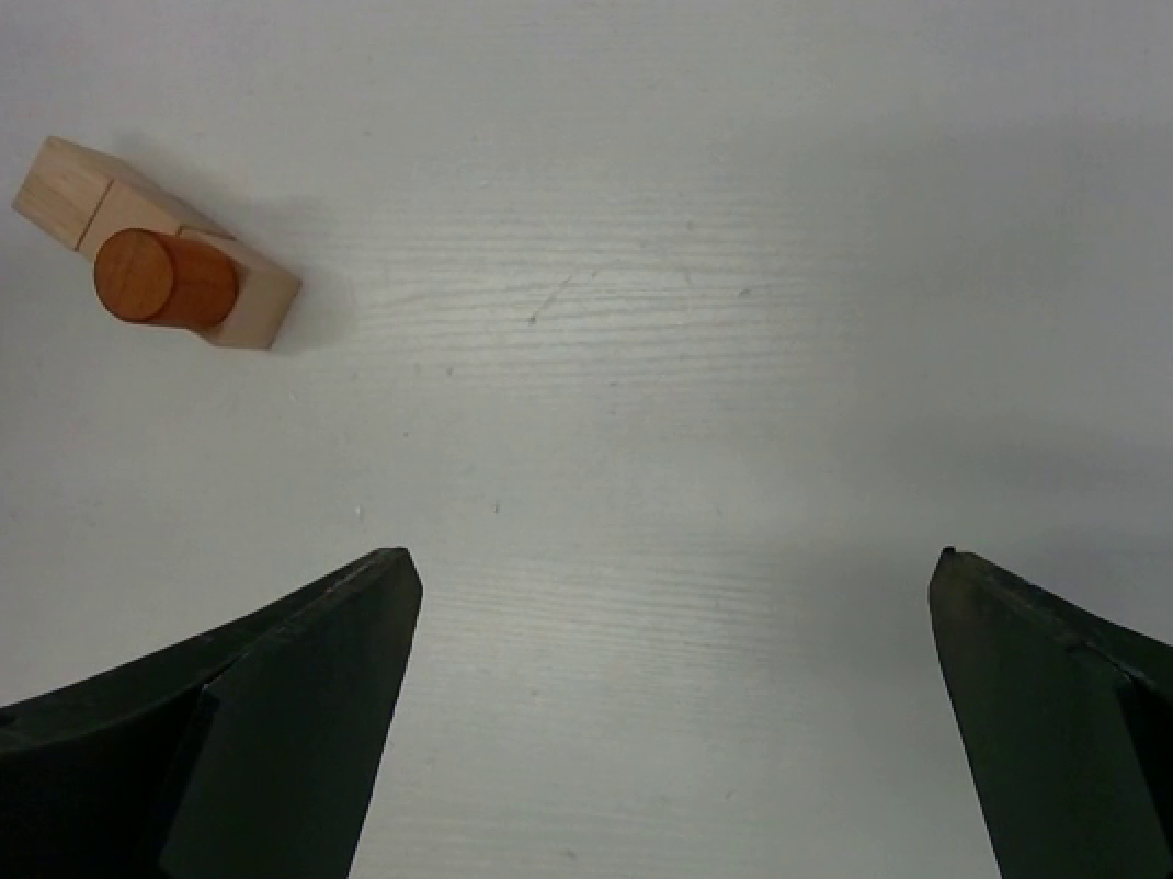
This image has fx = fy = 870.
> How broad is the round reddish-brown cylinder block at <165, 281>?
Probably around 27 mm.
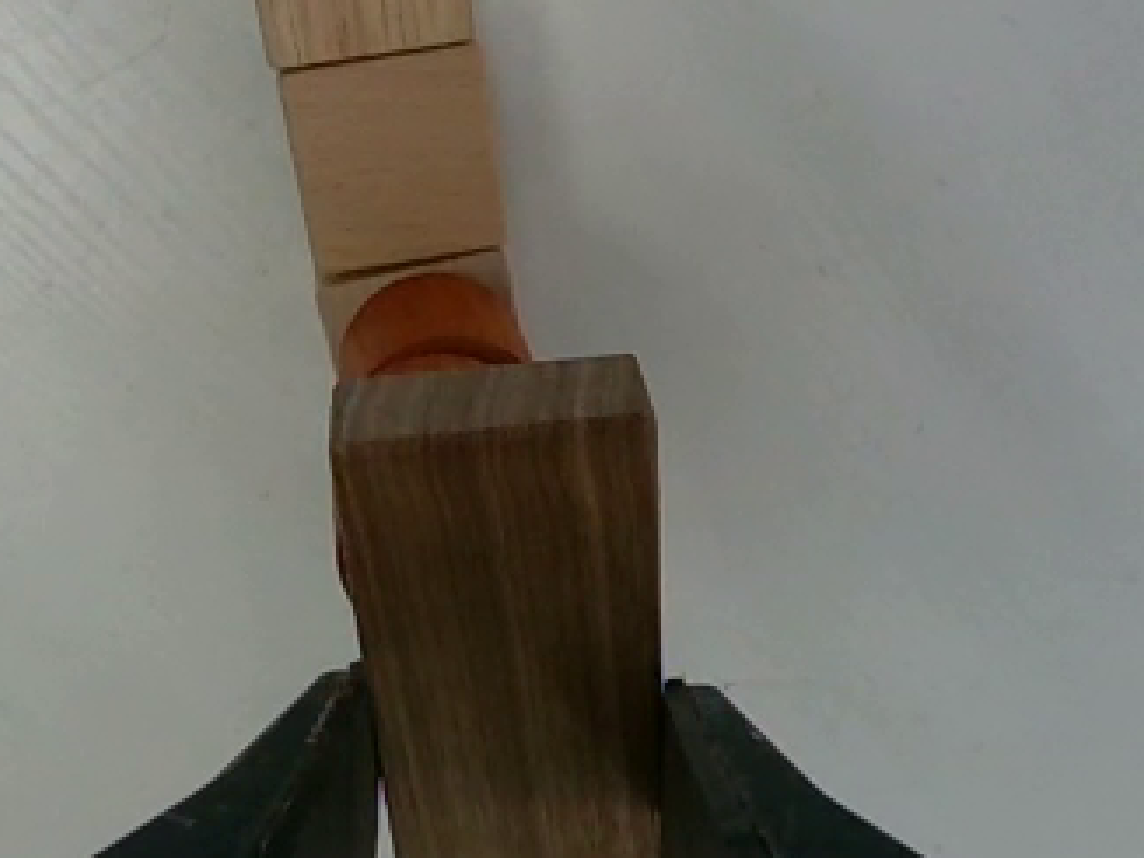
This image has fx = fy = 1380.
> How broad is the brown block at <393, 134>?
Probably around 29 mm.
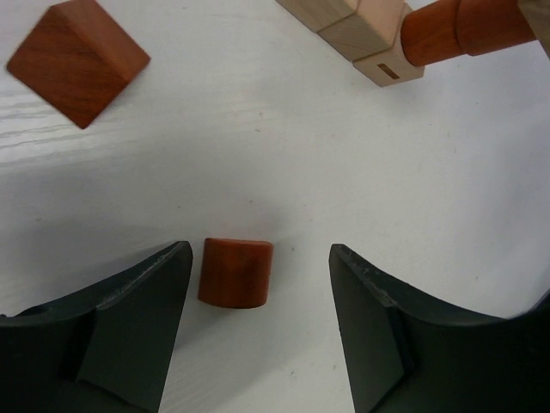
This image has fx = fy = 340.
> How broad is the small reddish-brown half-round block at <235, 271>?
Probably around 32 mm.
